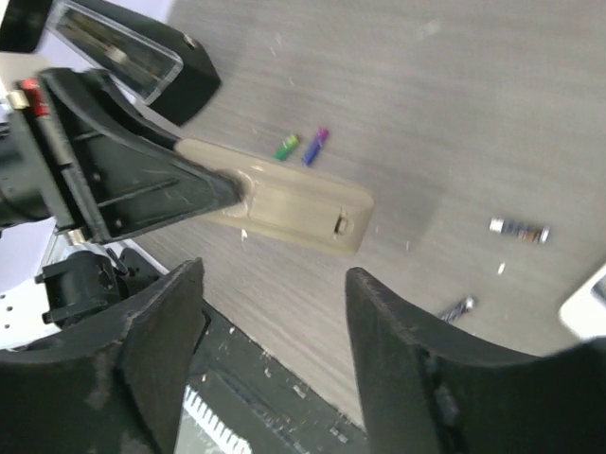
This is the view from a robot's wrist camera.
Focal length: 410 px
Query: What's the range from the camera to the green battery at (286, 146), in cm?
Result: 46.7 cm
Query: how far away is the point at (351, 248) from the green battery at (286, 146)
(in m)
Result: 0.229 m
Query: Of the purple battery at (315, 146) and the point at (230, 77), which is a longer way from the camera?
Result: the point at (230, 77)
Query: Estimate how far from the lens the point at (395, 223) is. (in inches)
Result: 15.7 in
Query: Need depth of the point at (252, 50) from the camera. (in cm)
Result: 52.8 cm
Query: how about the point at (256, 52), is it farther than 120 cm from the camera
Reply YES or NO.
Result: NO
